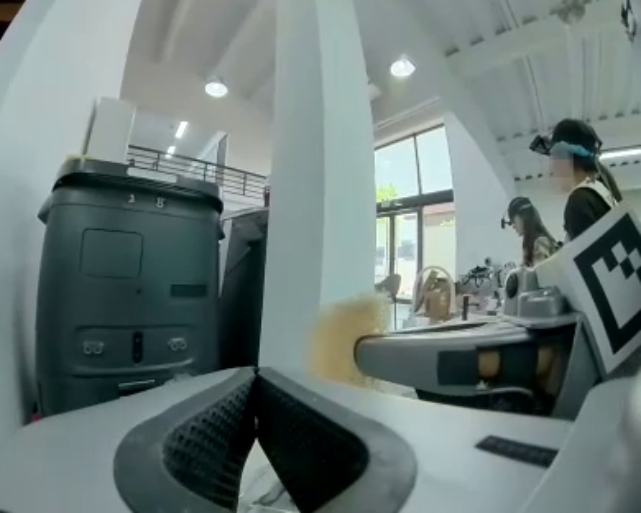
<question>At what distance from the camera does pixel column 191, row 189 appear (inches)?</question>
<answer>About 27.2in from the camera.</answer>
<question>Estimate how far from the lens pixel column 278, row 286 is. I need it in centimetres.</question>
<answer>72.5cm.</answer>
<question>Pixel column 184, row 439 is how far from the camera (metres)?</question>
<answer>That's 0.057m.</answer>
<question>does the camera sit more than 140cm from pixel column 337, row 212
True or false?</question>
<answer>False</answer>
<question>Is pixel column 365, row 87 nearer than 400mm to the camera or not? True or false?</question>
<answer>False</answer>
